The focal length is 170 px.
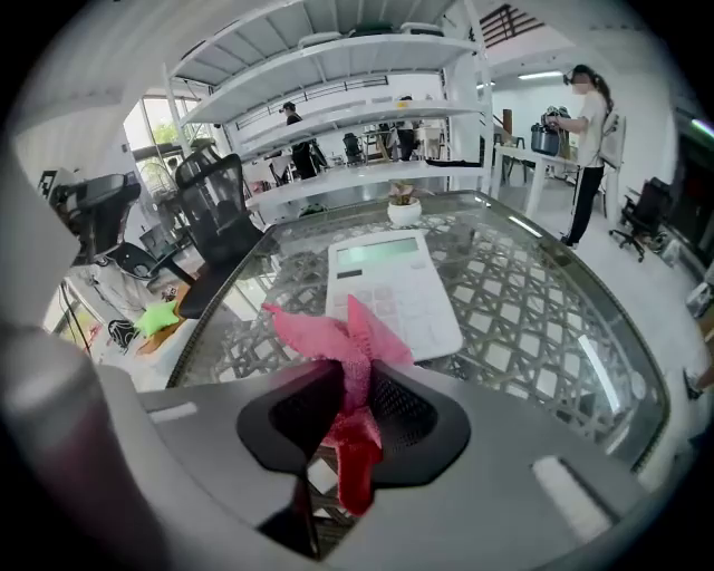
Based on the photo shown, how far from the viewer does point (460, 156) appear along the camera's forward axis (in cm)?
113.5

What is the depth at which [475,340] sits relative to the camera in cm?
13.9

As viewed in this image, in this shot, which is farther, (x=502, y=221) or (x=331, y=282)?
(x=502, y=221)

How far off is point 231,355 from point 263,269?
0.185 m

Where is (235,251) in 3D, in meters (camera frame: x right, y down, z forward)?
(-0.772, -0.168, 0.911)

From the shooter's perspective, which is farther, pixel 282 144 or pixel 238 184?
pixel 282 144

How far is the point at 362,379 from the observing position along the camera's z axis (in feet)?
0.309

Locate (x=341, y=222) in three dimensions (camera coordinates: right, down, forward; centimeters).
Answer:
(-4.2, -14.2, 41.3)

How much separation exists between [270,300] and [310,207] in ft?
4.151

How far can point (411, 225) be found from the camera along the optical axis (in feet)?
1.081

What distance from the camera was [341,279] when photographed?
187 mm

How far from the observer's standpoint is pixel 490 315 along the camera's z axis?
15.3 cm

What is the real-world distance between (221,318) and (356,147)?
22.166 feet

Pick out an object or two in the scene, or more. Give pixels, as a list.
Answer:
- white calculator (391, 289)
- bunched pink cloth (334, 334)

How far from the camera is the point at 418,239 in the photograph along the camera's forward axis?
19.2 centimetres

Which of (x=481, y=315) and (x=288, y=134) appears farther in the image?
(x=288, y=134)

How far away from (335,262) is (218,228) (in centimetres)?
109.5

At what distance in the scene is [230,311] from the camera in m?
0.236
